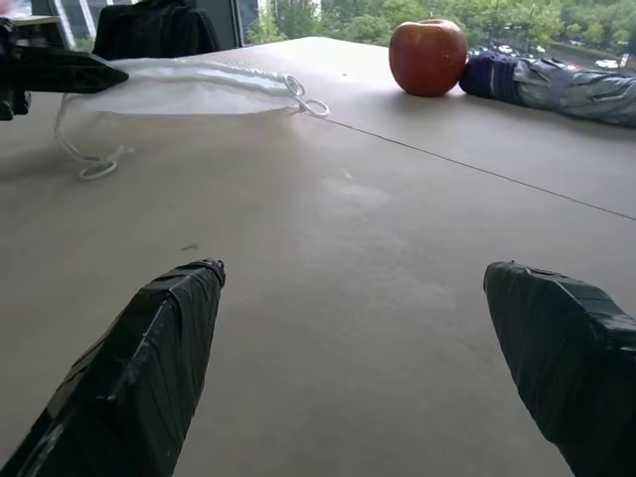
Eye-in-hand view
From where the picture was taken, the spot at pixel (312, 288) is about 185mm away.
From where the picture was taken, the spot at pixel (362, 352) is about 155mm away.
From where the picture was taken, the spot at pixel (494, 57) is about 425mm away.
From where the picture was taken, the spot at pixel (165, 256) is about 205mm away.
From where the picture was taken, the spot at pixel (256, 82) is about 376mm away.
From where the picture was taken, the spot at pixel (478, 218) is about 238mm away.
